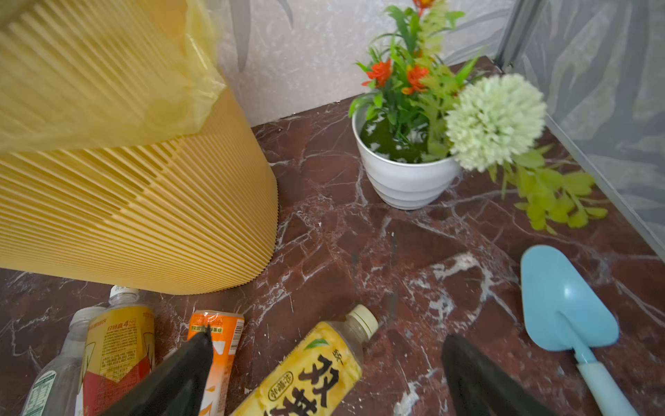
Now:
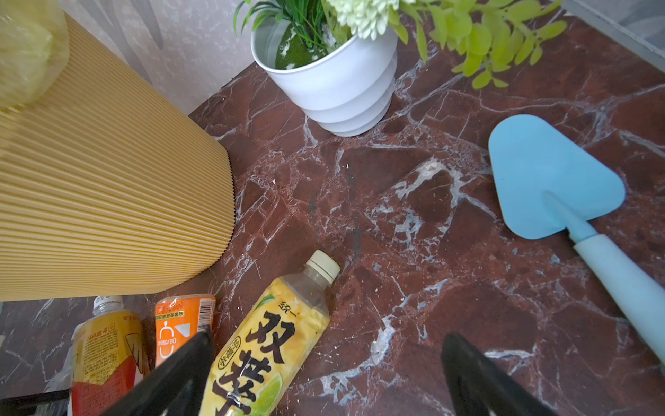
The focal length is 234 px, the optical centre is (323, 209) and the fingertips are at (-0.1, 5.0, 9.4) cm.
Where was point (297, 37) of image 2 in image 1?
[385, 123]
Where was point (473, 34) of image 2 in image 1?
[545, 197]
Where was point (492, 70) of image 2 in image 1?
[547, 219]
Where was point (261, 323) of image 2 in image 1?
[315, 365]
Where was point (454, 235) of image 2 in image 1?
[480, 326]
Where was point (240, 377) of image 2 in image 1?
[291, 413]
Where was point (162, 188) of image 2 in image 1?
[232, 210]
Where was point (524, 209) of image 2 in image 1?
[542, 322]
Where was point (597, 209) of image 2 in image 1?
[596, 339]
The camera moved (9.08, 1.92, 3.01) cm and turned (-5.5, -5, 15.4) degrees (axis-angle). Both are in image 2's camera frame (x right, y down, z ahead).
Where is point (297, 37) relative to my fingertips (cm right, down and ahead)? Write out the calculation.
Same point in image 1: (385, 123)
Lens distortion: small
Corrected for the turn = (385, 123) rotated by (5.5, 5, -15.4) degrees = (380, 77)
Disparity in x = 380 - 297 = 83 px
Pixels from centre = 380 - 323 = 57 px
Depth = (focal length * move right - pixels from centre * move ahead) / disparity = (234 * 9.08 - 57 * 3.01) / 83 = (2124.72 - 171.57) / 83 = 1953.15 / 83 = 23.5 cm
Right of the camera ~ -2.7 cm
Down from the camera ~ -16.2 cm
From the fingertips = (right, down, depth) - fingertips = (-2.7, -16.2, 23.5) - (-0.1, 5.0, 9.4) = (-2.6, -21.2, 14.1) cm
Would the fingertips close on that exact spot? no
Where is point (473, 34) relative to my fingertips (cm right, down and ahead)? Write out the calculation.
Same point in image 1: (545, 197)
Lens distortion: small
Corrected for the turn = (545, 197) rotated by (5.5, 5, -15.4) degrees = (577, 104)
Disparity in x = 577 - 473 = 104 px
Pixels from centre = 577 - 323 = 254 px
Depth = (focal length * move right - pixels from centre * move ahead) / disparity = (234 * 9.08 - 254 * 3.01) / 104 = (2124.72 - 764.54) / 104 = 1360.18 / 104 = 13.1 cm
Right of the camera ~ 8.4 cm
Down from the camera ~ -9.2 cm
From the fingertips = (right, down, depth) - fingertips = (8.4, -9.2, 13.1) - (-0.1, 5.0, 9.4) = (8.5, -14.2, 3.7) cm
Would the fingertips close on that exact spot? no
